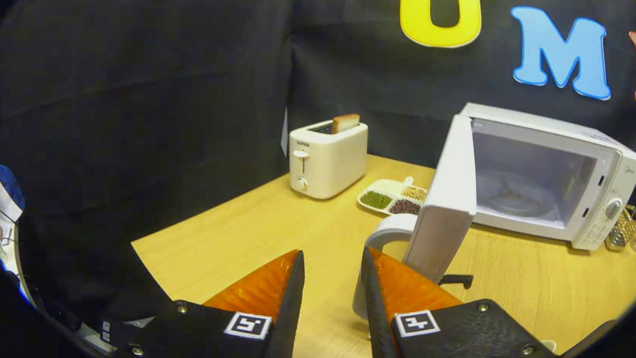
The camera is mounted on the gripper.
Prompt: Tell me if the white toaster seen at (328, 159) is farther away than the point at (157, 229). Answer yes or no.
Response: no

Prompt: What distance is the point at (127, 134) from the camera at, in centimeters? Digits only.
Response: 57

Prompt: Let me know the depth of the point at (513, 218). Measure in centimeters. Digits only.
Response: 37

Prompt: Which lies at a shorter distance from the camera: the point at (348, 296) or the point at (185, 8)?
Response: point at (348, 296)

